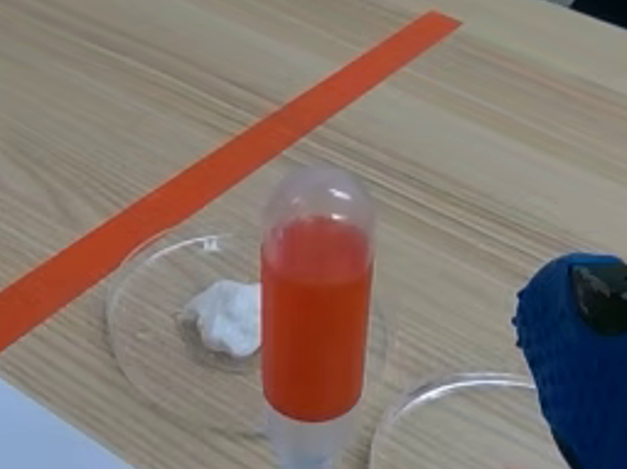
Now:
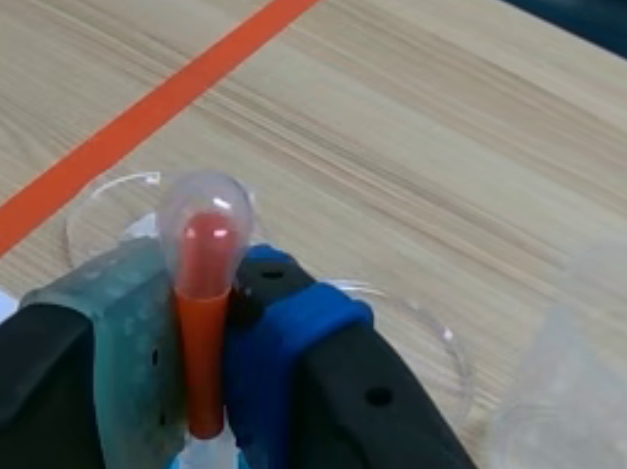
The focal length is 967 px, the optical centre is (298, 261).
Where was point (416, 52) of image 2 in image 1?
[562, 97]
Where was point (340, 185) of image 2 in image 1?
[477, 251]
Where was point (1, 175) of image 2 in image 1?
[29, 239]
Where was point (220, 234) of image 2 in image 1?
moved
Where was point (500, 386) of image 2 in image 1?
out of view
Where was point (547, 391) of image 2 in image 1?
out of view
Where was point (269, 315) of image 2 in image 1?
on the gripper
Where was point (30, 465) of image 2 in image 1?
on the gripper
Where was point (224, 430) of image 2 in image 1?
on the gripper
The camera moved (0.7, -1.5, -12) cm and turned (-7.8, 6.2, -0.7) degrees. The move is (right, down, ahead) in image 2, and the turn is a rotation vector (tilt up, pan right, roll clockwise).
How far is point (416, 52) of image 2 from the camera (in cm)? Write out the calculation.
Same point in image 1: (562, 97)
Lens distortion: small
With the camera's turn undone = (562, 97) rotated by (7.8, -6.2, 0.7) degrees = (462, -34)
Parallax in y = -34 − 52 = -86 px
Pixels from centre = -34 − 261 = -295 px
Depth = (focal length × move down − pixels from centre × move ahead) / parallax = (967 × (-1.5) − (-295) × (-12)) / (-86) = (-1450.5 − 3540) / (-86) = -4990.5 / (-86) = 58.0 cm
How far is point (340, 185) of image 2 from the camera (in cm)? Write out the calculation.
Same point in image 1: (477, 251)
Lens distortion: small
With the camera's turn undone = (477, 251) rotated by (7.8, -6.2, 0.7) degrees = (373, 121)
Parallax in y = 121 − 185 = -64 px
Pixels from centre = 121 − 261 = -140 px
Depth = (focal length × move down − pixels from centre × move ahead) / parallax = (967 × (-1.5) − (-140) × (-12)) / (-64) = (-1450.5 − 1680) / (-64) = -3130.5 / (-64) = 48.9 cm
